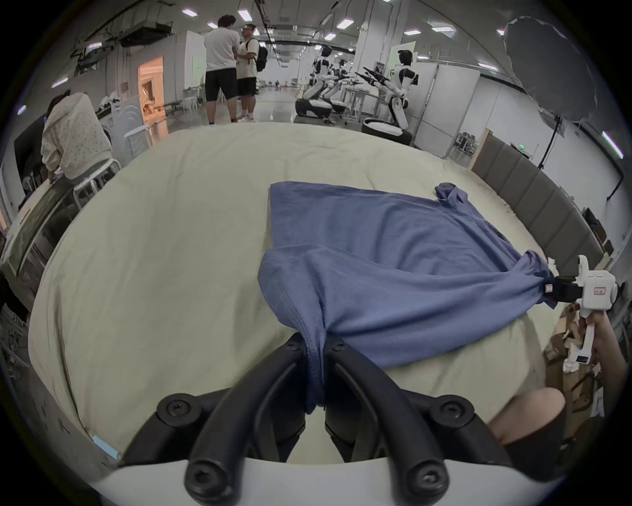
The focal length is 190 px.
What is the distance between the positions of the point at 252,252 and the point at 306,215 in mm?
99

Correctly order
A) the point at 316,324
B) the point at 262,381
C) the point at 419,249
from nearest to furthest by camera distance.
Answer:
1. the point at 262,381
2. the point at 316,324
3. the point at 419,249

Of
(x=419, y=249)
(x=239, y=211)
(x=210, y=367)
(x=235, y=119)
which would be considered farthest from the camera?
(x=235, y=119)

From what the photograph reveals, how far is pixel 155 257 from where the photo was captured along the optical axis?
210 millimetres

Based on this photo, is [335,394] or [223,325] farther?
[223,325]

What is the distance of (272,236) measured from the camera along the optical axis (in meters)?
0.262

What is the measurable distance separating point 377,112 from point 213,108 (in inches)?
156.43

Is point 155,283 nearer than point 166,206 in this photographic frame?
Yes

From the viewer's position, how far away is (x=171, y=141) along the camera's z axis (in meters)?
0.550

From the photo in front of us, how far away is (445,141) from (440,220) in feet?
9.776

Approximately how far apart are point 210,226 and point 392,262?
0.900ft

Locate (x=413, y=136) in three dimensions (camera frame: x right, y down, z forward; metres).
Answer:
(1.868, -2.251, 2.805)

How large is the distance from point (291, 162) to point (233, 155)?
17.1 cm

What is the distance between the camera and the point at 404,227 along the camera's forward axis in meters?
0.291

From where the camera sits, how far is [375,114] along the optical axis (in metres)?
3.899

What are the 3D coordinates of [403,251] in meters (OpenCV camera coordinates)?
(0.125, -0.003, 0.250)

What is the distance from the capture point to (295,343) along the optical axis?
9.2cm

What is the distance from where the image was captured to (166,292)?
18.3cm

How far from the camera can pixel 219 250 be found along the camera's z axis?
237 millimetres

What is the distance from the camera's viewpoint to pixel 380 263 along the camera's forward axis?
0.231 m

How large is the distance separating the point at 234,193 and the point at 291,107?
520.6 cm

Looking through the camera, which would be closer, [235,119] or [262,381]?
[262,381]

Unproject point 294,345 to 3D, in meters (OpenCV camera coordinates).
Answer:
(-0.012, 0.048, 0.090)
